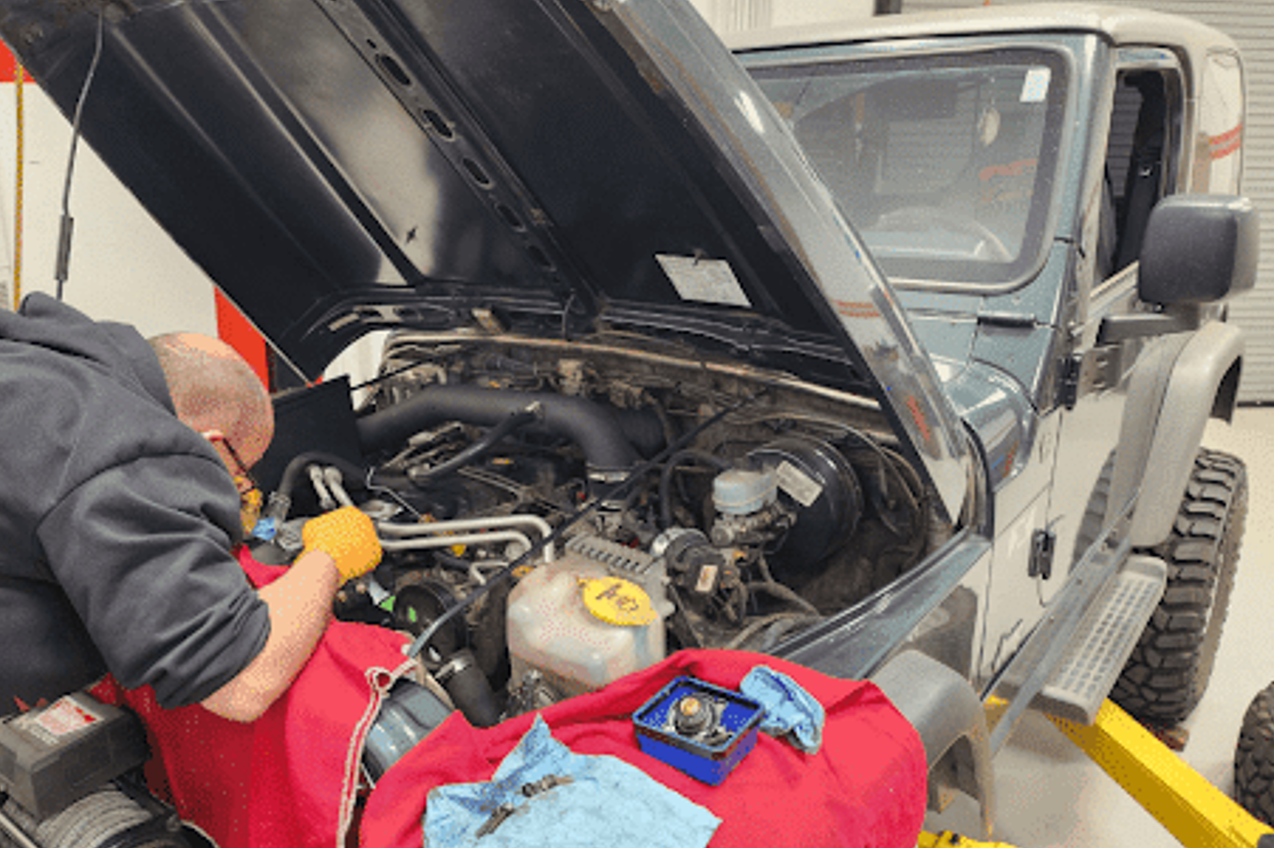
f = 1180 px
Which is more close to camera, the black rubber hose located at (498,408) or pixel (1021,171)?
1) pixel (1021,171)
2) the black rubber hose located at (498,408)
1
Farther one, the mirror housing located at (1199,250) or the blue tool case located at (699,727)?
1) the blue tool case
2) the mirror housing
2
Can you tell me which is farther away, pixel (687,49) or pixel (925,589)?
1) pixel (925,589)
2) pixel (687,49)
1
